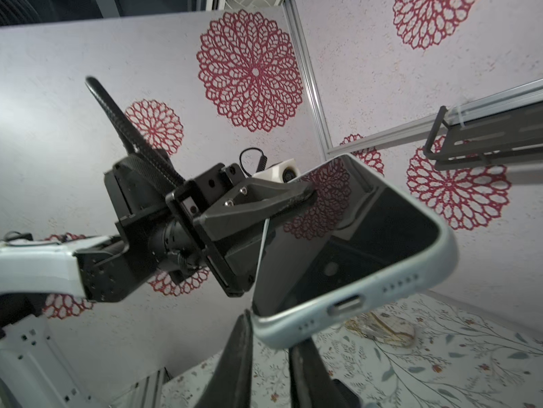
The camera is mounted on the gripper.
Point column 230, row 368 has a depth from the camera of 6.6 centimetres.
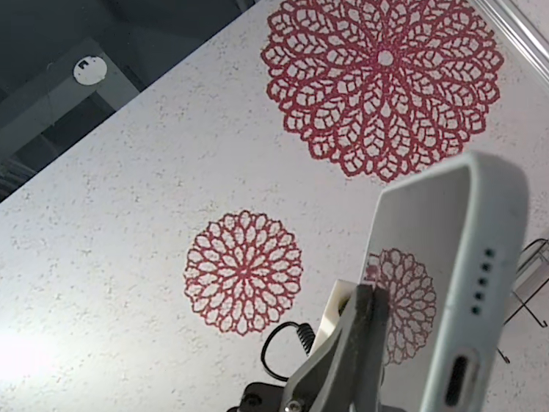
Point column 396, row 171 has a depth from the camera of 75.3 centimetres.
